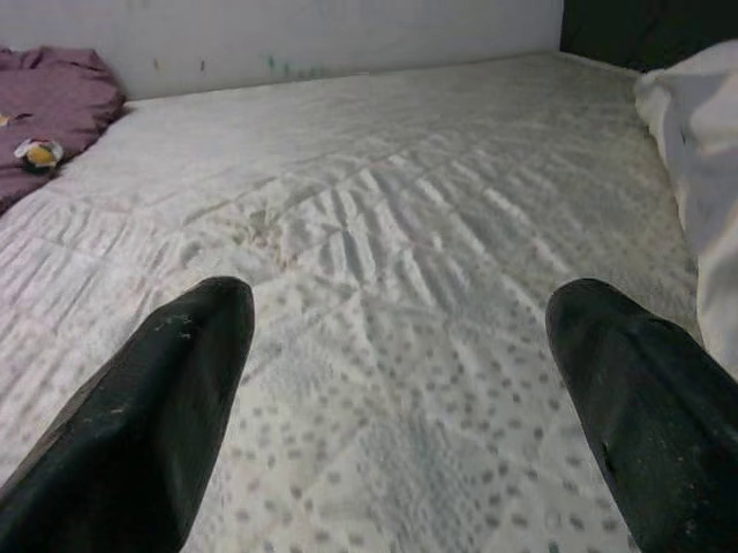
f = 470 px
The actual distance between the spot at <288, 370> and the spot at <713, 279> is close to 30.4 centimeters.
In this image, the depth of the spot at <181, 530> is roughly 7.1 centimeters.
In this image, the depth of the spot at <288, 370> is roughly 35.4 centimeters.
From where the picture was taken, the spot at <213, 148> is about 81.9 centimeters away.
